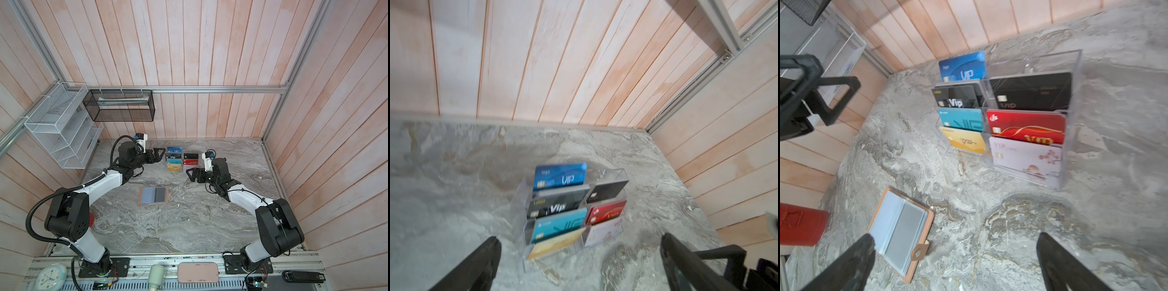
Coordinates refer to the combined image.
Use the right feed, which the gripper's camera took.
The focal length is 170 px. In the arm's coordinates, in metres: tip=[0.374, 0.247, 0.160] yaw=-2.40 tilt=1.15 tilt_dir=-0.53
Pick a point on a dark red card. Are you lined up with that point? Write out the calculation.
Dark red card: at (1024, 124)
Going straight down, the gripper lands at: (1021, 254)
Offset right in the image: about 0.048 m
Offset up in the image: about 0.115 m
Image right, in the arm's axes = (cos(yaw), sin(yaw)) = (cos(-2.40), sin(-2.40)) = (-0.737, -0.675)
Image up, in the arm's axes = (-sin(yaw), cos(yaw)) = (0.675, -0.737)
Move = offset right * image right + offset up * image up = 0.048 * (-0.737, -0.675) + 0.115 * (0.675, -0.737) = (0.042, -0.117) m
Goal = tip + move = (0.374, 0.247) + (0.042, -0.117) = (0.416, 0.130) m
Distance to move = sqrt(0.042^2 + (-0.117)^2) = 0.124 m
Lined up (within 0.02 m)? 0.124 >= 0.02, so no
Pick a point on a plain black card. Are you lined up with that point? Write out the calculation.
Plain black card: at (1032, 89)
Going straight down, the gripper lands at: (1021, 254)
Offset right in the image: about 0.066 m
Offset up in the image: about 0.137 m
Image right, in the arm's axes = (cos(yaw), sin(yaw)) = (cos(-2.40), sin(-2.40)) = (-0.737, -0.675)
Image up, in the arm's axes = (-sin(yaw), cos(yaw)) = (0.675, -0.737)
Move = offset right * image right + offset up * image up = 0.066 * (-0.737, -0.675) + 0.137 * (0.675, -0.737) = (0.044, -0.146) m
Goal = tip + move = (0.374, 0.247) + (0.044, -0.146) = (0.418, 0.101) m
Distance to move = sqrt(0.044^2 + (-0.146)^2) = 0.152 m
Lined up (within 0.02 m)? 0.152 >= 0.02, so no
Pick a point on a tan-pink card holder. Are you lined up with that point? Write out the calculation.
Tan-pink card holder: at (902, 233)
Going straight down, the gripper lands at: (1021, 254)
Offset right in the image: about -0.193 m
Offset up in the image: about 0.037 m
Image right, in the arm's axes = (cos(yaw), sin(yaw)) = (cos(-2.40), sin(-2.40)) = (-0.737, -0.675)
Image up, in the arm's axes = (-sin(yaw), cos(yaw)) = (0.675, -0.737)
Move = offset right * image right + offset up * image up = -0.193 * (-0.737, -0.675) + 0.037 * (0.675, -0.737) = (0.167, 0.103) m
Goal = tip + move = (0.374, 0.247) + (0.167, 0.103) = (0.541, 0.350) m
Distance to move = sqrt(0.167^2 + 0.103^2) = 0.196 m
Lined up (within 0.02 m)? 0.196 >= 0.02, so no
